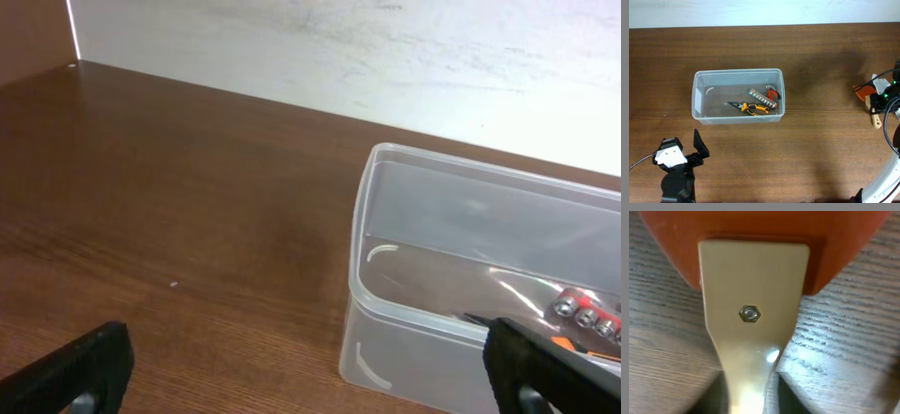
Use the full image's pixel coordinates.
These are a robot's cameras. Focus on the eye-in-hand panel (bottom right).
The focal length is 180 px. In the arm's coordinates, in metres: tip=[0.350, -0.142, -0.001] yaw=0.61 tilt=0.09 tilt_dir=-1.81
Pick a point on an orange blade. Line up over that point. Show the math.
Orange blade: at (755, 227)
Where the gripper would land: (747, 379)
Gap right in the image ≈ 0.003 m
Gap up in the image ≈ 0.072 m
Image right, in the arm's axes = (cos(yaw), sin(yaw)) = (cos(0.61), sin(0.61)) = (0.820, 0.573)
Image up, in the arm's axes = (-sin(yaw), cos(yaw)) = (-0.573, 0.820)
Move = gap right × image right + gap up × image up = 0.003 × (0.820, 0.573) + 0.072 × (-0.573, 0.820) = (-0.039, 0.061) m
New position = tip + move = (0.350, -0.142) + (-0.039, 0.061) = (0.311, -0.081) m
Distance to move = √((-0.039)² + 0.061²) = 0.072 m
Lined up before the move (within 0.02 m)? 0.072 ≥ 0.02, so no
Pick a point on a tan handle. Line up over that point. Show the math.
Tan handle: at (752, 313)
Where the gripper would land: (747, 379)
Gap right in the image ≈ 0.002 m
Gap up in the image ≈ 0.047 m
Image right, in the arm's axes = (cos(yaw), sin(yaw)) = (cos(0.61), sin(0.61)) = (0.820, 0.573)
Image up, in the arm's axes = (-sin(yaw), cos(yaw)) = (-0.573, 0.820)
Move = gap right × image right + gap up × image up = 0.002 × (0.820, 0.573) + 0.047 × (-0.573, 0.820) = (-0.025, 0.040) m
New position = tip + move = (0.350, -0.142) + (-0.025, 0.040) = (0.325, -0.102) m
Distance to move = √((-0.025)² + 0.040²) = 0.047 m
Lined up before the move (within 0.02 m)? 0.047 ≥ 0.02, so no
